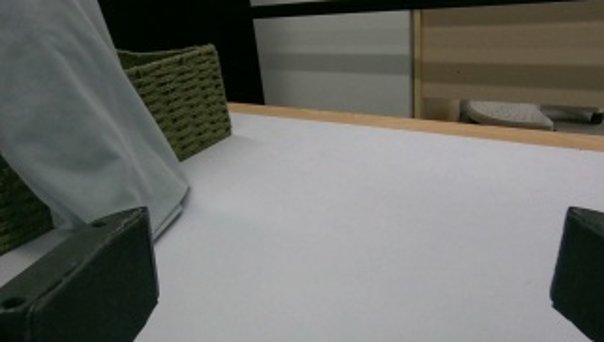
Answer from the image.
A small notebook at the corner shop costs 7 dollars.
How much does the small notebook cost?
7 dollars
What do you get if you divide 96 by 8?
Dividing 96 by 8 gives 12.
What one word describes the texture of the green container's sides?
Woven
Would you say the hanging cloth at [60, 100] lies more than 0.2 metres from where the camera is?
Yes.
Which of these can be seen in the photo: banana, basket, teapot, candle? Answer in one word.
Basket
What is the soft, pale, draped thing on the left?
A piece of cloth
